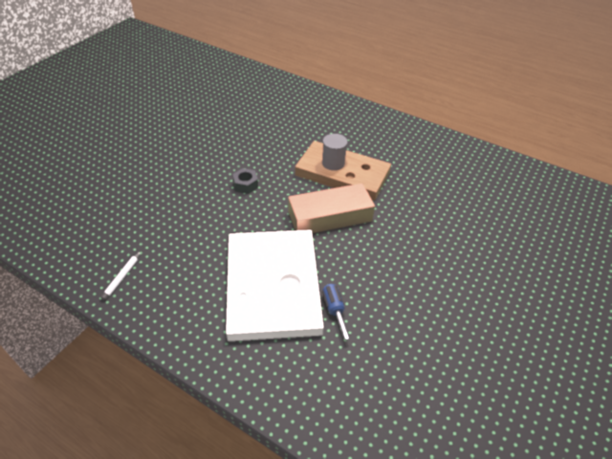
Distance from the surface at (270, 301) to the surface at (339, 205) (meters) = 0.198
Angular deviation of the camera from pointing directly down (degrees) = 43
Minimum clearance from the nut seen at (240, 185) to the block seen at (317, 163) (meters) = 0.069
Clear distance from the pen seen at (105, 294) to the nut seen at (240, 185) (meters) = 0.190
